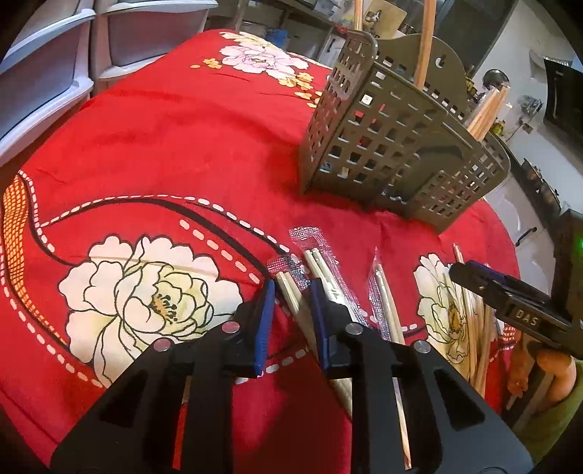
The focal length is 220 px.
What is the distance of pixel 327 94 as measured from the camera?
0.493 feet

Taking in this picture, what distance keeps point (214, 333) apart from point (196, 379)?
0.02m

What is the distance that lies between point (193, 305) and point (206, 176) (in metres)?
0.08

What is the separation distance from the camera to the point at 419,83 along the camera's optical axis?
126mm

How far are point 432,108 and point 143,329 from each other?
0.656ft

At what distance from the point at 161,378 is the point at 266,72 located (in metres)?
0.38

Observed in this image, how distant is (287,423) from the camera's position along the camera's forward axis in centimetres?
7.8

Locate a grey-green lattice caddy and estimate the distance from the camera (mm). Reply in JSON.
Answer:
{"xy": [394, 146], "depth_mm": 134}

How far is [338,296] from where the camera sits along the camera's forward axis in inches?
4.89

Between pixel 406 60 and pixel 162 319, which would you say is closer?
pixel 162 319

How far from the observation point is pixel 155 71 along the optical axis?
20.6 cm

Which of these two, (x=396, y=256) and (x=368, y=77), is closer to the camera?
(x=368, y=77)

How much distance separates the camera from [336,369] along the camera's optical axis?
0.06 m

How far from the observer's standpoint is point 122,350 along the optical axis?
7.0 cm

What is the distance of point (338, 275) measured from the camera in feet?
0.44

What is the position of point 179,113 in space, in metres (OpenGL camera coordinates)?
(-0.101, 0.107, -0.164)

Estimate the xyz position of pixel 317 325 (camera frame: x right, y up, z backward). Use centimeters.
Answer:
(1.1, -3.7, -8.4)

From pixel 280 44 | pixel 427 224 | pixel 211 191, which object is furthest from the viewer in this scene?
pixel 280 44
